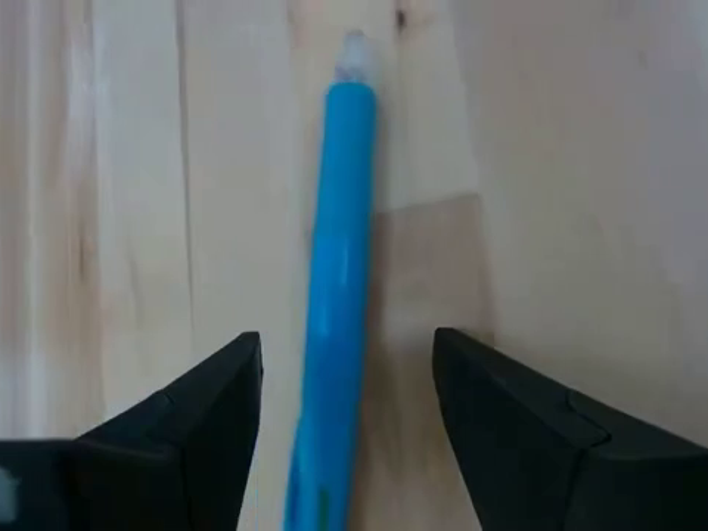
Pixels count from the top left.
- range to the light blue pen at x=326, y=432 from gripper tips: 2 cm
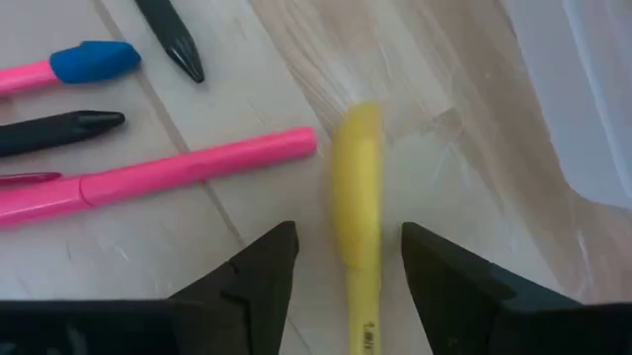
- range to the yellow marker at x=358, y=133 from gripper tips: 3 cm
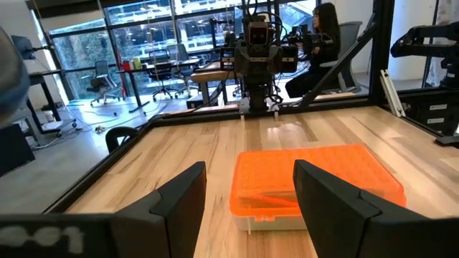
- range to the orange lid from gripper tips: 19 cm
